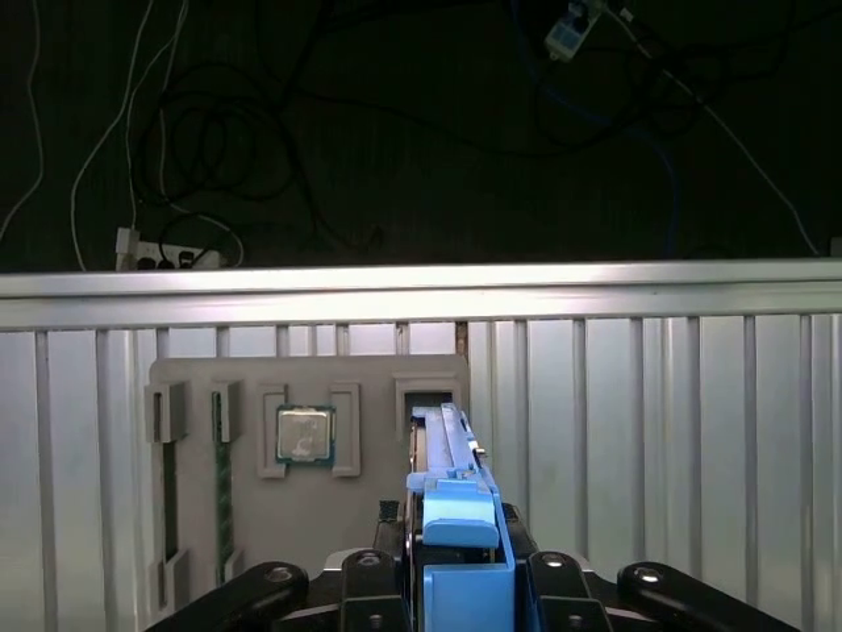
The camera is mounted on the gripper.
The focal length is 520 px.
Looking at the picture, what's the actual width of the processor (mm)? 36
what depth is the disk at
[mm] 180
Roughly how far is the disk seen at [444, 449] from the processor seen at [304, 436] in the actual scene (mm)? 170
